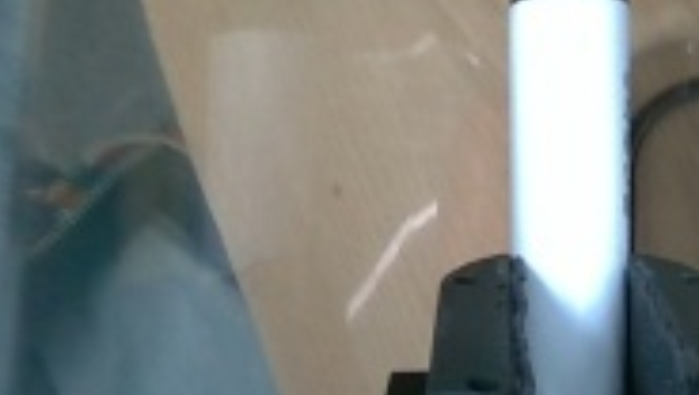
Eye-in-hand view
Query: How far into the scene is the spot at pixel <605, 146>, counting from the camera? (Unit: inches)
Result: 3.9 inches.
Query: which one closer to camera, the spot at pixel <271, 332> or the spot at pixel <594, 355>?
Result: The spot at pixel <594, 355>.
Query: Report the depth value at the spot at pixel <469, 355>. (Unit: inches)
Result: 3.1 inches.
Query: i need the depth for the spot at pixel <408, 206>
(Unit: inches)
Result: 7.5 inches.
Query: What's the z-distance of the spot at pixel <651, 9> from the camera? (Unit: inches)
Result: 6.8 inches.
